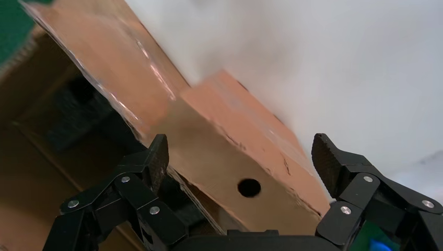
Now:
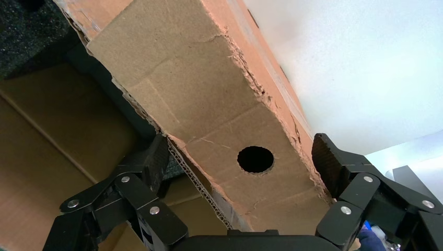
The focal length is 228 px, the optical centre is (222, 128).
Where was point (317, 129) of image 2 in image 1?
hidden
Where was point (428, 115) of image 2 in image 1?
[406, 147]
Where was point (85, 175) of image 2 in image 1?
[116, 230]
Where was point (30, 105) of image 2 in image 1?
[73, 173]
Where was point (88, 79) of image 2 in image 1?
[117, 146]
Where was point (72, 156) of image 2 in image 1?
hidden
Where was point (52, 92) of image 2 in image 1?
[90, 160]
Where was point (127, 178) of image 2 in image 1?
on the gripper
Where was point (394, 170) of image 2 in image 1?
hidden
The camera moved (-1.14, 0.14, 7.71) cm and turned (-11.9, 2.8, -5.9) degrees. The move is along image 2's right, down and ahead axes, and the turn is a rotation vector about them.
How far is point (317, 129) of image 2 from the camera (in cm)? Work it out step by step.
Same point in image 1: hidden, so can't triangulate
Depth by eye ≈ 40.0 cm
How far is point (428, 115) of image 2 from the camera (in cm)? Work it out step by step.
Same point in image 1: (406, 147)
Lens distortion: small
Without the rotation = (406, 147) rotated by (11.9, -2.8, 5.9) degrees = (387, 117)
Parallax in x = 387 - 428 = -41 px
Pixels from centre = 387 - 222 = 165 px
Depth = (focal length × move right - pixels from centre × move ahead) / parallax = (228 × (-1.14) - 165 × 7.71) / (-41) = (-259.92 - 1272.15) / (-41) = -1532.07 / (-41) = 37.4 cm
